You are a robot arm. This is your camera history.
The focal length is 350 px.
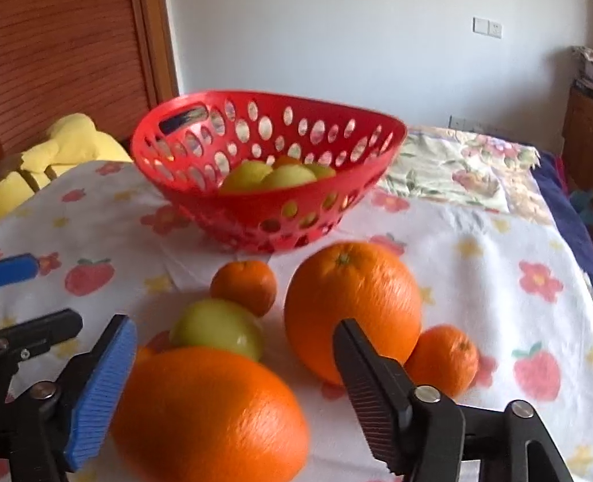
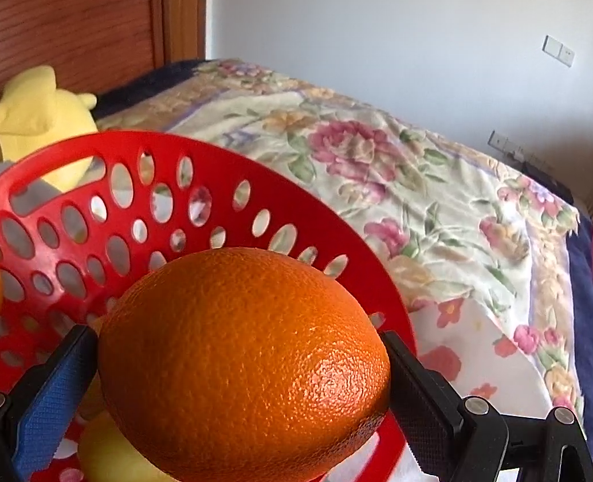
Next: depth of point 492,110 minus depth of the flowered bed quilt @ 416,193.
Approximately 67.8 cm.

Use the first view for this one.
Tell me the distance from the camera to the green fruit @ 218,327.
Approximately 18.5 cm.

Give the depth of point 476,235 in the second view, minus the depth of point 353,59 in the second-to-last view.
-102.9 cm.

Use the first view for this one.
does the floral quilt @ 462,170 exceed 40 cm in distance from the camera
Yep.

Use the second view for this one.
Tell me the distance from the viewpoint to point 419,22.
Approximately 140.3 cm.

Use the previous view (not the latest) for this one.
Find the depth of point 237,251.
Approximately 30.5 cm.

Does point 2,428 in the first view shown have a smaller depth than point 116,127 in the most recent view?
Yep.

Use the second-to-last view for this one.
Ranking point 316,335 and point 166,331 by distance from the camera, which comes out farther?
Point 166,331.

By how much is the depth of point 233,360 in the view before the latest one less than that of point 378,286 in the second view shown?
2.4 cm.

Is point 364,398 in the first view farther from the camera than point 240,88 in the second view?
Nope.

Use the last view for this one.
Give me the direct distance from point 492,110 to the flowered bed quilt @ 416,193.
Approximately 112.3 cm.

